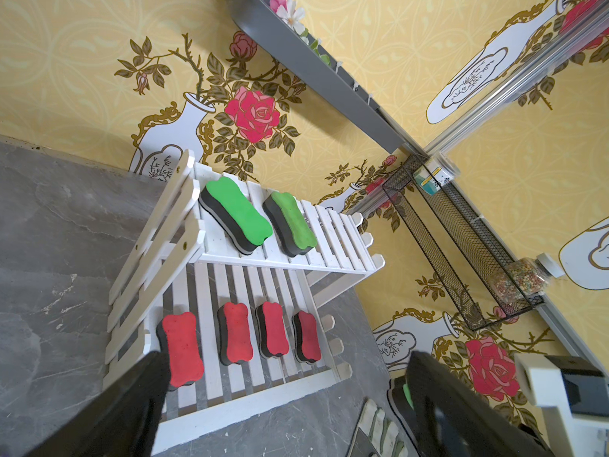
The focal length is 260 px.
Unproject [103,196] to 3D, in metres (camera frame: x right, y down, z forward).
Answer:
(-0.380, -0.057, 0.447)

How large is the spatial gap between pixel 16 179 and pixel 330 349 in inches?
22.23

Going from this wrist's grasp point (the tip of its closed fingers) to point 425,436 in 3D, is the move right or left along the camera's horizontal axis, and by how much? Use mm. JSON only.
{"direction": "right", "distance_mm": 48}

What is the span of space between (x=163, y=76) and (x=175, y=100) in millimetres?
45

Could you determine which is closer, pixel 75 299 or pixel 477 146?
pixel 75 299

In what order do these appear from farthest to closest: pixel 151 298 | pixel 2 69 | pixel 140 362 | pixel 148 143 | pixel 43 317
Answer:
pixel 148 143, pixel 2 69, pixel 43 317, pixel 151 298, pixel 140 362

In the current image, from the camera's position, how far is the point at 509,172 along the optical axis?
0.705 meters

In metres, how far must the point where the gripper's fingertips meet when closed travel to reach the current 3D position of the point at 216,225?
0.154

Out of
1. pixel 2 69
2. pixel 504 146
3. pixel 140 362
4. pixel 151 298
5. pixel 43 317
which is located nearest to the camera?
pixel 140 362

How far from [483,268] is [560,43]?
54.7 cm

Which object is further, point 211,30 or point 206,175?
point 211,30

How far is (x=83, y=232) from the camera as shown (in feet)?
1.290

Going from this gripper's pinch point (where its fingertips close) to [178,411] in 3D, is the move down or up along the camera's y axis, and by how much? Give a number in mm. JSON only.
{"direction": "down", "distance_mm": 128}

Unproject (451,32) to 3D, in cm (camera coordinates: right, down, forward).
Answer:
(31.0, -39.0, 55.7)

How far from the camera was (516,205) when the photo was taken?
0.687 meters

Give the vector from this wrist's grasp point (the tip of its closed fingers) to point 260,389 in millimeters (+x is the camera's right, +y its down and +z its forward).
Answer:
(-50, 145, 234)

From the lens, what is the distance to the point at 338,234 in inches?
15.22

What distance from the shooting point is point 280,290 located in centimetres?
45.3

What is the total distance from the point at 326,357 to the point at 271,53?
428mm

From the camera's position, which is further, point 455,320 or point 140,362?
point 455,320

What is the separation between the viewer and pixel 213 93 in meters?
0.476

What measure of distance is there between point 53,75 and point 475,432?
595 millimetres

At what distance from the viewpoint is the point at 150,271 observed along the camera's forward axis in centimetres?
26.6

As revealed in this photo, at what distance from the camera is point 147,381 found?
0.270 feet

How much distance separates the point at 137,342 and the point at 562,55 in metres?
1.028

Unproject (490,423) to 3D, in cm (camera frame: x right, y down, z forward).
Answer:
(4.5, 4.4, 6.7)

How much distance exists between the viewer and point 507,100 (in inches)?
28.61
